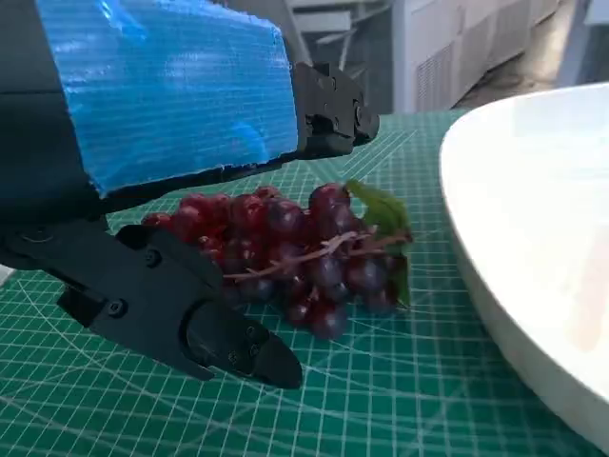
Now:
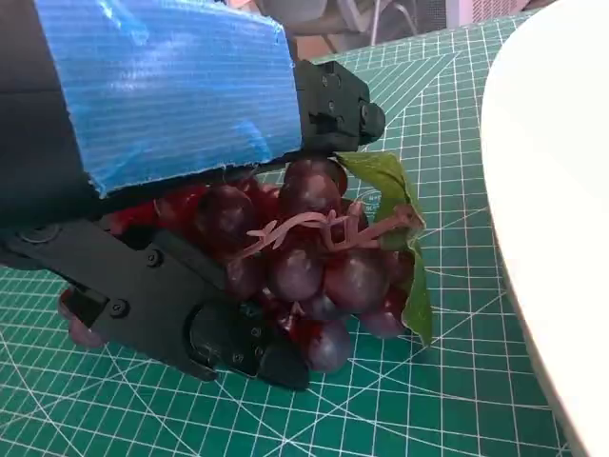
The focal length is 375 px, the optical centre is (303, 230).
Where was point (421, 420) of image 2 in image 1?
[402, 350]
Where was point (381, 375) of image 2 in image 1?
[373, 327]
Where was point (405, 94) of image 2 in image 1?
[378, 155]
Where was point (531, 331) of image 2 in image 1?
[469, 256]
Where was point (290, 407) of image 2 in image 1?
[311, 349]
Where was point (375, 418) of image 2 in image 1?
[372, 351]
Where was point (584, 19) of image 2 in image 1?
[495, 119]
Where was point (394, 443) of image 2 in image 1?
[385, 364]
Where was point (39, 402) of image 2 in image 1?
[93, 358]
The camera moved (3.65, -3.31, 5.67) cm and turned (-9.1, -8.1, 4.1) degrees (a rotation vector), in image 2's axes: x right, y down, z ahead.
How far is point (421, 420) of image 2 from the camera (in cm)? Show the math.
Match in image 1: (402, 350)
Lens distortion: small
Corrected for the turn = (402, 350) rotated by (9.1, 8.1, -4.1) degrees = (463, 282)
Parallax in y = 282 - 420 = -138 px
Pixels from centre = 282 - 230 = 52 px
Depth = (focal length * move down - pixels from centre * move ahead) / parallax = (375 * (-3.31) - 52 * 5.67) / (-138) = (-1241.25 - 294.84) / (-138) = -1536.09 / (-138) = 11.1 cm
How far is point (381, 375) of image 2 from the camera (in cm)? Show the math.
Match in image 1: (373, 327)
Lens distortion: small
Corrected for the turn = (373, 327) rotated by (9.1, 8.1, -4.1) degrees = (432, 261)
Parallax in y = 261 - 375 = -114 px
Pixels from centre = 261 - 230 = 31 px
Depth = (focal length * move down - pixels from centre * move ahead) / parallax = (375 * (-3.31) - 31 * 5.67) / (-114) = (-1241.25 - 175.77) / (-114) = -1417.02 / (-114) = 12.4 cm
